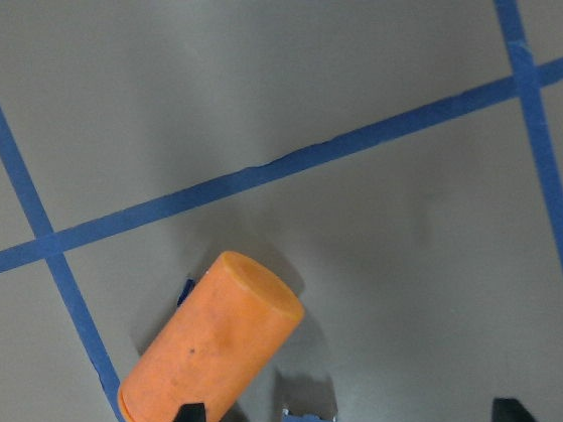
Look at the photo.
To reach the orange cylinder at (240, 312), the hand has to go left.
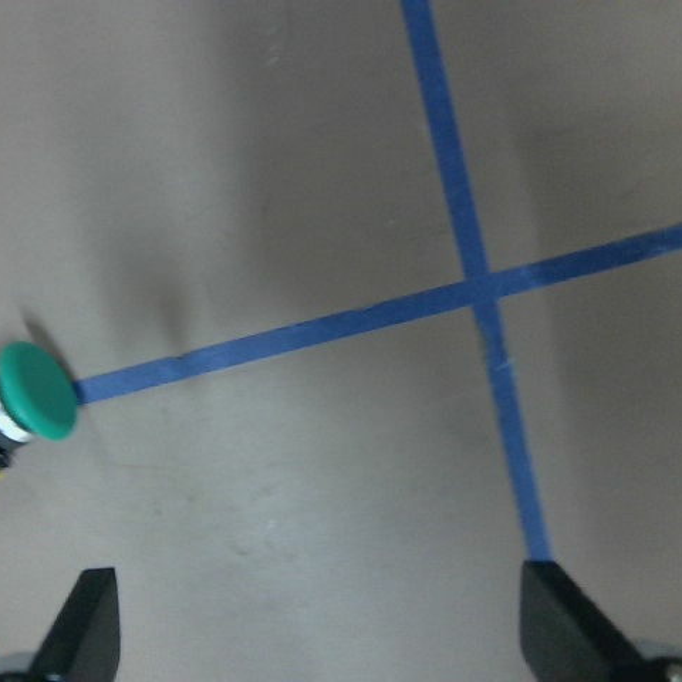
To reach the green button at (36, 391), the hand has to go left.
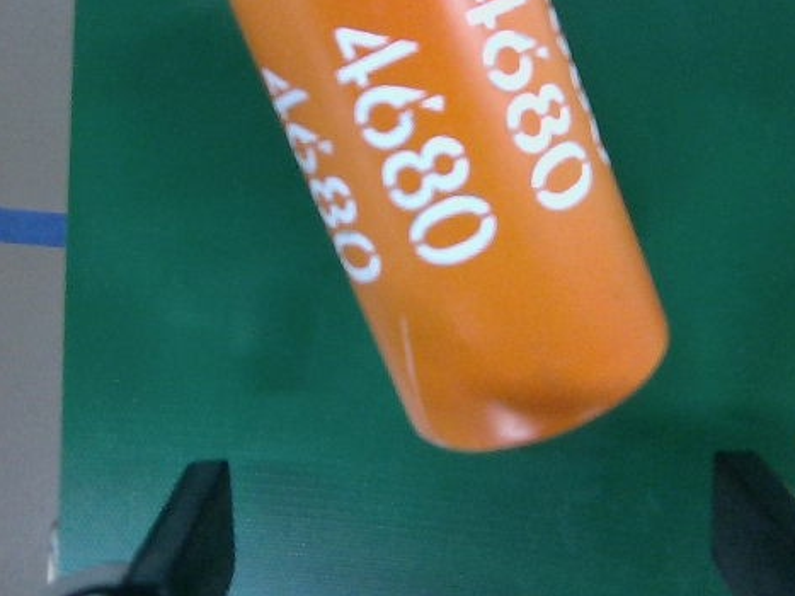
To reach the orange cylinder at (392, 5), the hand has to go left.
